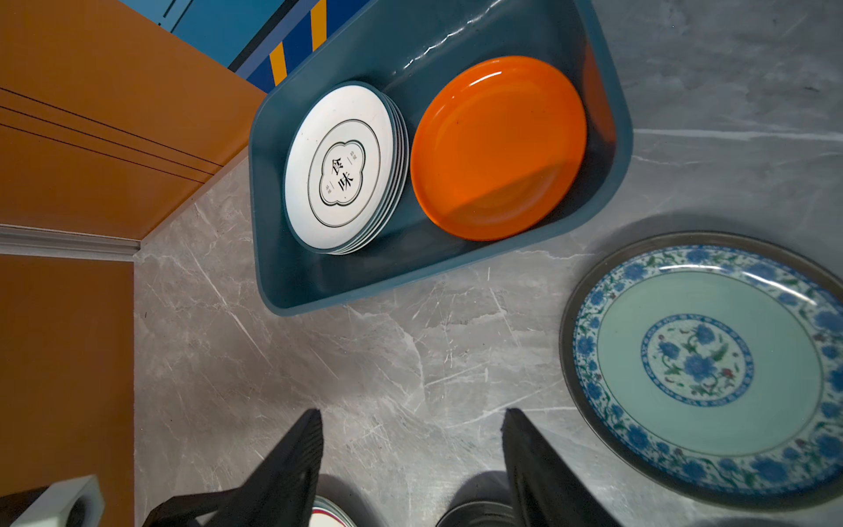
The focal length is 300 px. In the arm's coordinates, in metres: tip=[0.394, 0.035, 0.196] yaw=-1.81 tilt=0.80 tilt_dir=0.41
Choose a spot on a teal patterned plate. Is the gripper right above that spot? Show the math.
Teal patterned plate: pixel (703, 360)
Spot straight below the gripper: (523, 345)
Offset right in the image ≈ 0.112 m
Offset up in the image ≈ -0.002 m
Image right, in the arm's axes = (cos(yaw), sin(yaw)) = (cos(-1.81), sin(-1.81)) = (-0.237, -0.972)
Image up, in the arm's axes = (-sin(yaw), cos(yaw)) = (0.972, -0.237)
Move = offset right × image right + offset up × image up = 0.112 × (-0.237, -0.972) + (-0.002) × (0.972, -0.237) = (-0.028, -0.108) m
Goal = tip + move = (0.394, 0.035) + (-0.028, -0.108) = (0.366, -0.073) m
Distance to move = √((-0.028)² + (-0.108)²) = 0.112 m
Lined up (within 0.02 m)? 0.112 ≥ 0.02, so no
